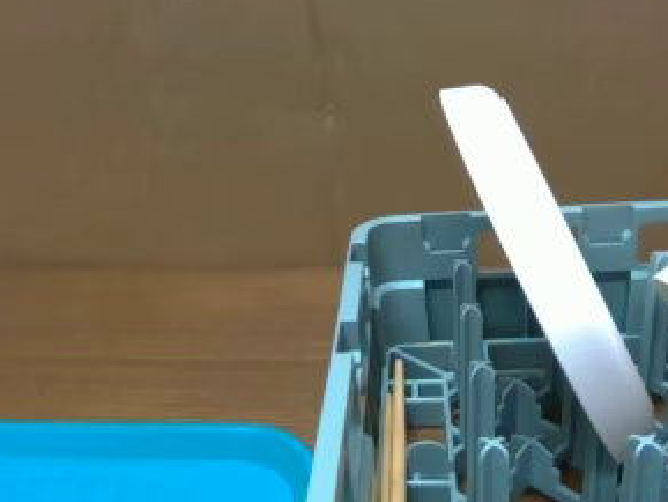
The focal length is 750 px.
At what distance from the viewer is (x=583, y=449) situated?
343 millimetres

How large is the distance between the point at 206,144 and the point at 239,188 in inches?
1.80

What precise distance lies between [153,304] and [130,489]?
23.5 cm

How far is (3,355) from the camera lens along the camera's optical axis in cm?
55.2

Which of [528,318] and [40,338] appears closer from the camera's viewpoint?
[528,318]

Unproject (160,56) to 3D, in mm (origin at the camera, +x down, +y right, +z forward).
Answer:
(-157, -141, 621)

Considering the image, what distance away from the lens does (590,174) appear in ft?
1.939

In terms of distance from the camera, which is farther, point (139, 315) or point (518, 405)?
point (139, 315)

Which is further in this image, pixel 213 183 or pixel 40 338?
pixel 213 183

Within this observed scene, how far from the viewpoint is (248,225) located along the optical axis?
0.664 m

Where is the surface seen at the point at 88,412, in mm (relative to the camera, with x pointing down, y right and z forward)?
(102, -154, 469)

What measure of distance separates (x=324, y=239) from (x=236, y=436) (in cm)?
26.9

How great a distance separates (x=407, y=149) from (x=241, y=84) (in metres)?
0.145

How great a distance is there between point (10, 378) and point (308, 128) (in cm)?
29.6

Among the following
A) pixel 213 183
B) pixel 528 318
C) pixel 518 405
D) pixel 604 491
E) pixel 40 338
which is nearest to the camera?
pixel 604 491

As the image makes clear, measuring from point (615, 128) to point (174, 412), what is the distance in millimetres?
386

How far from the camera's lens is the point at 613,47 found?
55.3 cm

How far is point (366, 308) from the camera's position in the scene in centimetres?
36.8

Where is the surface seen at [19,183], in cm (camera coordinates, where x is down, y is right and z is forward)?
(-6.1, -28.8, 69.4)

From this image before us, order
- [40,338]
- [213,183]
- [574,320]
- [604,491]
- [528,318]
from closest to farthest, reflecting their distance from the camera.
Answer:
1. [574,320]
2. [604,491]
3. [528,318]
4. [40,338]
5. [213,183]

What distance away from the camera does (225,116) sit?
2.068ft

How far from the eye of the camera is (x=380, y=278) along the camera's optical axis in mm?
457

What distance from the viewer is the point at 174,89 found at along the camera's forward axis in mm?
629
